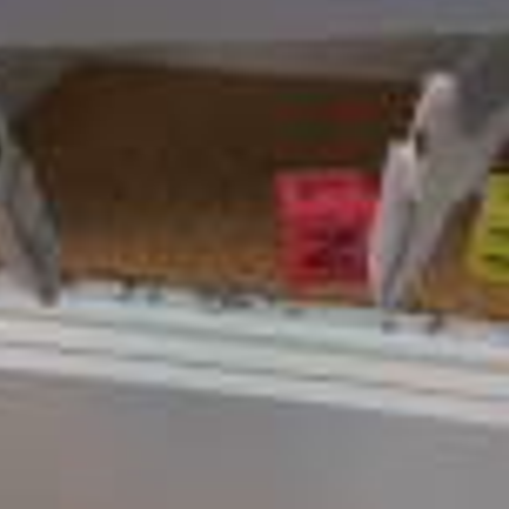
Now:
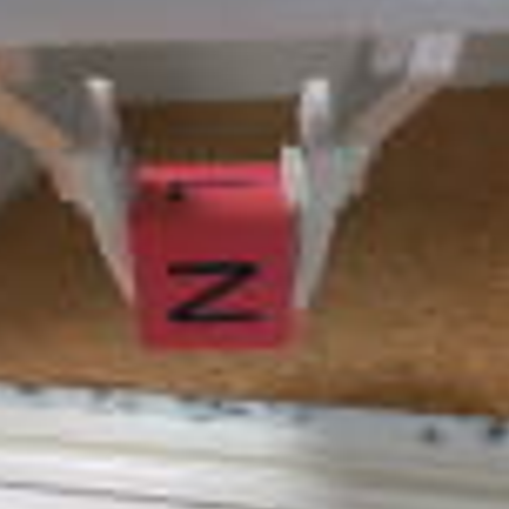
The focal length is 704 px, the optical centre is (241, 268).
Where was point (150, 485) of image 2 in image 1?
[196, 355]
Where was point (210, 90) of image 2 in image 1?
[181, 62]
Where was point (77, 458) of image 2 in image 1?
[132, 336]
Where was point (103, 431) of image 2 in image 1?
[150, 319]
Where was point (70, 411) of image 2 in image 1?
[118, 304]
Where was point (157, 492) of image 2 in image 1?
[202, 359]
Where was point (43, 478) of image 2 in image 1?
[108, 348]
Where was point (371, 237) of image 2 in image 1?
hidden
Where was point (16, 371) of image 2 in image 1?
[75, 269]
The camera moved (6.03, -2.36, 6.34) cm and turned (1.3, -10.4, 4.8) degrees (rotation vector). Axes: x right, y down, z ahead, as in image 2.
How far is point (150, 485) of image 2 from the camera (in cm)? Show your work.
Same point in image 1: (196, 355)
Lens distortion: small
With the camera's turn undone = (196, 355) rotated by (-1.3, 10.4, -4.8) degrees = (332, 370)
Parallax in x = 332 - 150 = 182 px
Pixels from centre = 332 - 241 = 91 px
Depth = (focal length * move right - pixels from centre * move ahead) / parallax = (704 * 6.03 - 91 * 6.34) / 182 = (4245.12 - 576.94) / 182 = 3668.18 / 182 = 20.2 cm
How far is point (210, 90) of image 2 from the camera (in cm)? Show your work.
Same point in image 1: (181, 62)
Lens distortion: small
With the camera's turn undone = (181, 62) rotated by (-1.3, 10.4, -4.8) degrees = (293, 80)
Parallax in x = 293 - 210 = 83 px
Pixels from centre = 293 - 241 = 52 px
Depth = (focal length * move right - pixels from centre * move ahead) / parallax = (704 * 6.03 - 52 * 6.34) / 83 = (4245.12 - 329.68) / 83 = 3915.44 / 83 = 47.2 cm
